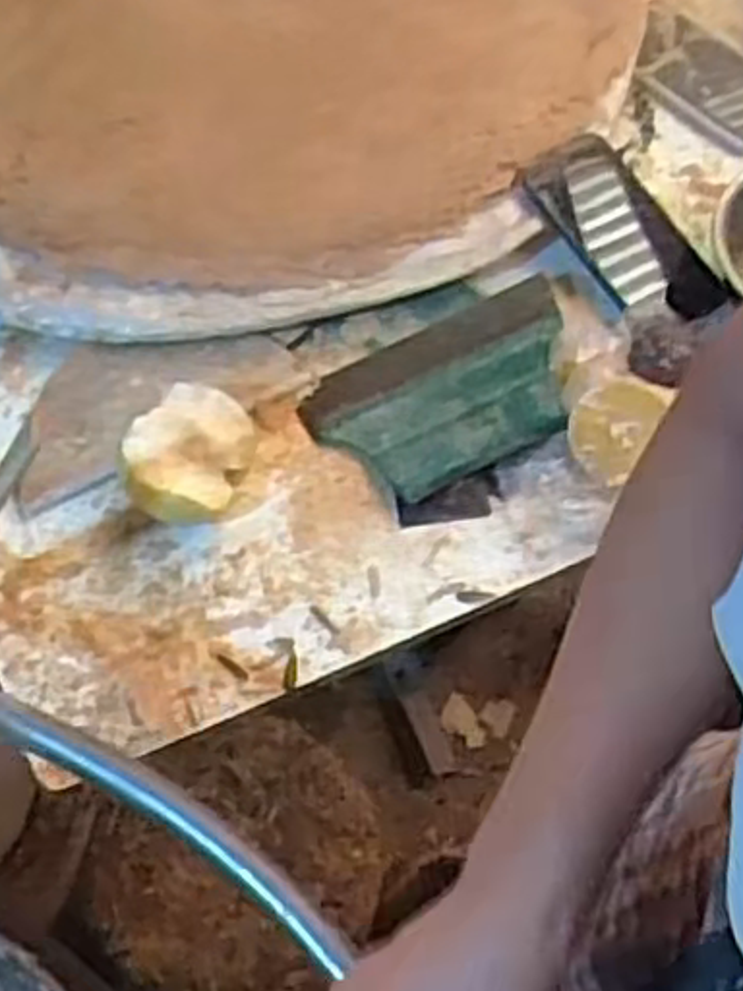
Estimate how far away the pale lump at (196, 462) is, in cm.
81.0
